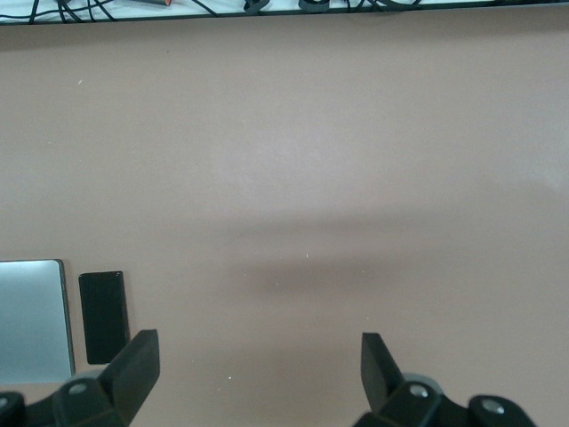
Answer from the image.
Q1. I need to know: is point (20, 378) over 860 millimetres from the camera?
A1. no

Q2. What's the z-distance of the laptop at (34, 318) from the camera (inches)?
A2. 22.6 inches

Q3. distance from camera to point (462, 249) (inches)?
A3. 22.2 inches

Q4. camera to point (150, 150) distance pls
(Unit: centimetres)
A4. 56.0 centimetres

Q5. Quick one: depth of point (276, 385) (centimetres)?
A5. 58.6 centimetres

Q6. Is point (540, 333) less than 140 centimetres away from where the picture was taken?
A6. yes

